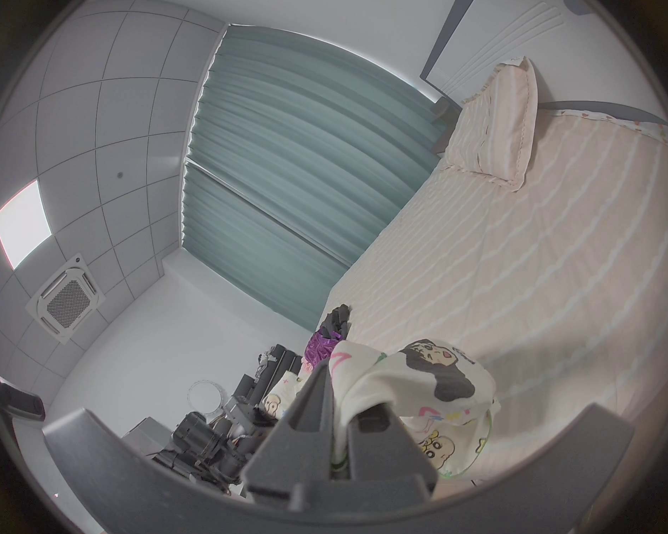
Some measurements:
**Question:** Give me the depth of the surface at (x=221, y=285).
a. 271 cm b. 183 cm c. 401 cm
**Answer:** a

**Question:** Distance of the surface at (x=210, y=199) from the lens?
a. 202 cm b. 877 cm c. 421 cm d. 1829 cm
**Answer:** a

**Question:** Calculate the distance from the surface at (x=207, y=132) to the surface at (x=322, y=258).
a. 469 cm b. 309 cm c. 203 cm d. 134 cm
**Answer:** c

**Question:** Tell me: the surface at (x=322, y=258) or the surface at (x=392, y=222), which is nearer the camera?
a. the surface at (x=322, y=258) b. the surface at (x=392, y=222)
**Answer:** b

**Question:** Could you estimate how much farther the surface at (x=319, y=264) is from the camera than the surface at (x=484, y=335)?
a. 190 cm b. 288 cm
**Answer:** a

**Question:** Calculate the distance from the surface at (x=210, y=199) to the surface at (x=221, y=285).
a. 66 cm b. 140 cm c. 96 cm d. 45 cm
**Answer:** b

